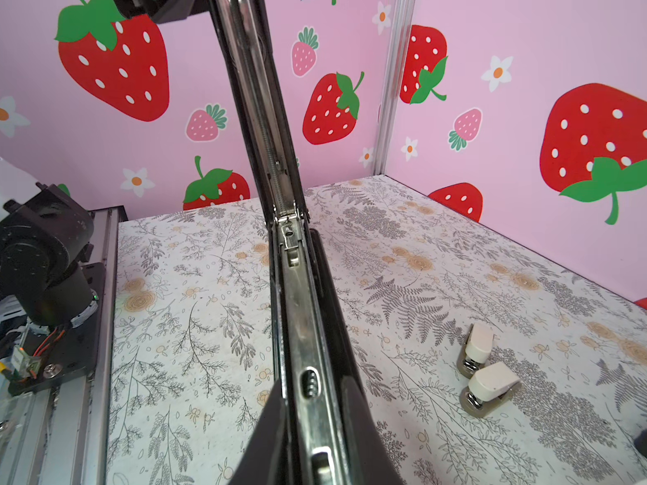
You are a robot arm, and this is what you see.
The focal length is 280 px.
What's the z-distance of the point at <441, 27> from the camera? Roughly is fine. about 26 in
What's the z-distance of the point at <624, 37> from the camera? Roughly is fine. about 17 in
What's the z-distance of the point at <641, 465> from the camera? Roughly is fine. about 11 in
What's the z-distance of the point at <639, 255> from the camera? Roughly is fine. about 18 in
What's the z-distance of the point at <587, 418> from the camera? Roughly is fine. about 12 in
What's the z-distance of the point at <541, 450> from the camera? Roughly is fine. about 11 in
